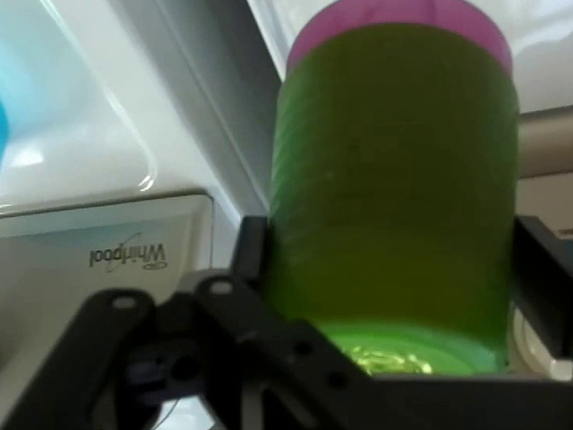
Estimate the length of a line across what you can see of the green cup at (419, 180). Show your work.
Actual span ≈ 6.6 cm
Edges: (273, 173), (516, 186)
Span in pixels = sqrt((516 - 273)^2 + (186 - 173)^2) = 243 px
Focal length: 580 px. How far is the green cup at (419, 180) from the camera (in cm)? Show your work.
Distance from the camera = focal length * actual span / span in pixels = 580 * 6.6 / 243 = 15.8 cm
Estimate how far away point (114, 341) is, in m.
0.101
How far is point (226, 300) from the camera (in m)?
0.115
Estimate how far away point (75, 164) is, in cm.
41.7
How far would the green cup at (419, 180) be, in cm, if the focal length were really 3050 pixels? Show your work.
Distance from the camera = focal length * actual span / span in pixels = 3050 * 6.6 / 243 = 82.8 cm
